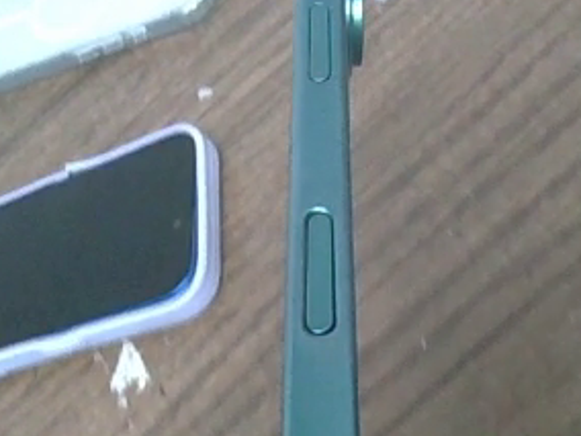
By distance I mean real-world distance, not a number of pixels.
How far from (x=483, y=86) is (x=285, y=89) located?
2.97 inches

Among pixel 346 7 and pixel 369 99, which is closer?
pixel 346 7

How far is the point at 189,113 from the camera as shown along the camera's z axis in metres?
0.313

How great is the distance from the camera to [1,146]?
364 mm

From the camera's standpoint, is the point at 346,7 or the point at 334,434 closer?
the point at 334,434

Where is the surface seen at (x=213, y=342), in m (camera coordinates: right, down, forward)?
(-0.024, 0.040, 0.252)

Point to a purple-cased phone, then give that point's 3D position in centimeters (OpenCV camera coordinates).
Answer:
(54, 263), at (-8.4, 1.6, 28.7)

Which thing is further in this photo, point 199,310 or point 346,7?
point 199,310

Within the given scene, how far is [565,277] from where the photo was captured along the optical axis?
207mm

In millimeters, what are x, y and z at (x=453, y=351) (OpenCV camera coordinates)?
(44, 36, 212)

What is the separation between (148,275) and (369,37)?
0.113 m

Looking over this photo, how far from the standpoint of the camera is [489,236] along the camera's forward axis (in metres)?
0.224

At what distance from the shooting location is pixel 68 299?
27.4 cm

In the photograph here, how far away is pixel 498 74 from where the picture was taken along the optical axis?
0.251 meters

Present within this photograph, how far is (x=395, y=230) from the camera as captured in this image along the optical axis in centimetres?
24.0

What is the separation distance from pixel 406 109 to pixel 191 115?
90mm

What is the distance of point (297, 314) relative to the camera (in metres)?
0.090

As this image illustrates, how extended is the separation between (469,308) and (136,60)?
19.5 cm
